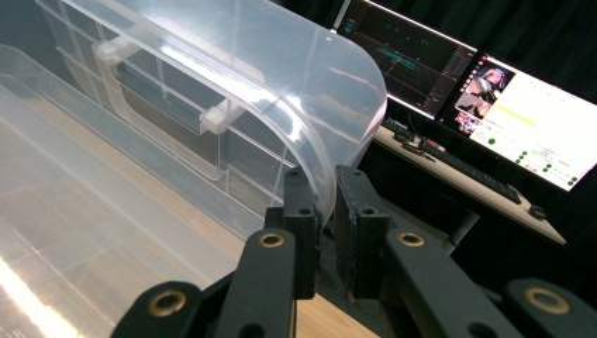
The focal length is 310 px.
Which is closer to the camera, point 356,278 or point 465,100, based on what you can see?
point 356,278

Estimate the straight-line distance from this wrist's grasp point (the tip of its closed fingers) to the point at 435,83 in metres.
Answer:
1.511

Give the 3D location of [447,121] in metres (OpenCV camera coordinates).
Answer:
(0.704, -0.223, 1.440)

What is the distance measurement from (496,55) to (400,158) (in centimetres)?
76.8

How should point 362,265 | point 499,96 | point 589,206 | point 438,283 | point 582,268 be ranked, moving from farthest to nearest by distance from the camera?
point 589,206 → point 499,96 → point 582,268 → point 362,265 → point 438,283

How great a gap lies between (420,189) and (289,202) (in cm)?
187.8

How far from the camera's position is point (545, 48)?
1426 mm

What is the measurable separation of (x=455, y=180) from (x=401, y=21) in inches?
32.14

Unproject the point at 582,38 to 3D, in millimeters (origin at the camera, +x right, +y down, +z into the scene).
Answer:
(1280, -587, 1374)

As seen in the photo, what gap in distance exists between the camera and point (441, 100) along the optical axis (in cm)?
143.0

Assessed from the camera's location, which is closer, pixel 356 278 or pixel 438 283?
pixel 438 283

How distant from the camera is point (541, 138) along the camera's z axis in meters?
1.310

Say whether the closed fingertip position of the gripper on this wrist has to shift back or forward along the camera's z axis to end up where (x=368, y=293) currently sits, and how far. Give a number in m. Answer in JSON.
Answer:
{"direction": "back", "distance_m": 0.032}

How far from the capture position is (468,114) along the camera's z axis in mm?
1400

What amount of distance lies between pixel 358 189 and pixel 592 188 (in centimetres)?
188.7

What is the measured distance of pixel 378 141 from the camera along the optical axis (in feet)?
3.298

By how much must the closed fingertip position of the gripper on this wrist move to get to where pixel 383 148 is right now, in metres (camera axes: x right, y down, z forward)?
(0.273, -0.074, 0.895)

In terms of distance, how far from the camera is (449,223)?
1760 mm

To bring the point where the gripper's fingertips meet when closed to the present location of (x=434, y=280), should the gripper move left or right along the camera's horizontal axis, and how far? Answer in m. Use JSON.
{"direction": "right", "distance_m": 0.017}

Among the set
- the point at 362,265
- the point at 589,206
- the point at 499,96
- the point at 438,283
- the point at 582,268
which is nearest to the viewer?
the point at 438,283

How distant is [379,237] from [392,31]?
61.74 inches

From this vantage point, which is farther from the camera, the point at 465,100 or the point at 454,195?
the point at 465,100

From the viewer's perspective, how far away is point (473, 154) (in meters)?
1.456

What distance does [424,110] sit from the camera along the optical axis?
146.7 cm

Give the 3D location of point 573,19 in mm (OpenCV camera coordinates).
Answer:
(1233, -671, 1364)

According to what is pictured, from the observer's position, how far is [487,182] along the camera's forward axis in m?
1.233

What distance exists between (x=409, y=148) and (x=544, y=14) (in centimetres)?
97.6
